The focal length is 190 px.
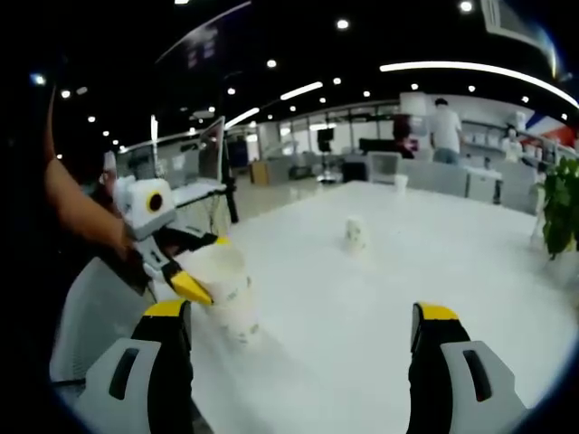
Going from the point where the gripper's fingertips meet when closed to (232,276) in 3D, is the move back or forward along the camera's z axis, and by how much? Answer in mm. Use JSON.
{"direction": "forward", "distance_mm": 48}

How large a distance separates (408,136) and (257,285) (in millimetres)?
3027

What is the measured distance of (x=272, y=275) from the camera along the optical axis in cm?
38.5

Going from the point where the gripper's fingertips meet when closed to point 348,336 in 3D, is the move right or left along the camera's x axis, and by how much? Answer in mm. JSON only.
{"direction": "right", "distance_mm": 59}

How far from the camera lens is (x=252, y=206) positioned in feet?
12.454

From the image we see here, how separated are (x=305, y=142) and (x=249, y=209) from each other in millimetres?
3212

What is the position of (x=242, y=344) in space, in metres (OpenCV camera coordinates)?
(-0.079, 0.180, 0.224)

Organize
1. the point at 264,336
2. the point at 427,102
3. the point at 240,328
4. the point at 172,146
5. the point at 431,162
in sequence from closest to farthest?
the point at 240,328 < the point at 264,336 < the point at 431,162 < the point at 427,102 < the point at 172,146

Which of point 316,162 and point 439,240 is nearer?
point 439,240

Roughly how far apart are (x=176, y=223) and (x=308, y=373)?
265mm

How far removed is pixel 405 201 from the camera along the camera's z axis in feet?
2.462

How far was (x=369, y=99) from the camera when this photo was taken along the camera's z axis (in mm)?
4600

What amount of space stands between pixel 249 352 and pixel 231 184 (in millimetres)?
700

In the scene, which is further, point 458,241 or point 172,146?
point 172,146

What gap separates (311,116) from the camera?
212.72 inches

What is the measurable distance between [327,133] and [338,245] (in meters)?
4.579

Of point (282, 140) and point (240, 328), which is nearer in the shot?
point (240, 328)

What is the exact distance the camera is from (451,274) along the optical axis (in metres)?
0.288

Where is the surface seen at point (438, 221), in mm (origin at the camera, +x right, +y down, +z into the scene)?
(479, 4, 528)

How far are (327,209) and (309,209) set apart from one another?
2.74 inches

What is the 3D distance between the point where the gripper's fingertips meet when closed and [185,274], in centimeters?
13.9

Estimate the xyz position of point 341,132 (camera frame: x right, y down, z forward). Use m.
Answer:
(1.336, -2.690, 5.361)

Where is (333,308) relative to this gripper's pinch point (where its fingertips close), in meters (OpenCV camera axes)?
(0.045, 0.088, 0.154)

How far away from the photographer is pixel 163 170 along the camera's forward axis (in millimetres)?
4834

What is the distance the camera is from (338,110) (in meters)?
5.188

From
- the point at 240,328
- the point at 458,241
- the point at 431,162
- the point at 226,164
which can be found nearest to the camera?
the point at 240,328

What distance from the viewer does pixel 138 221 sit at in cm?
17.4
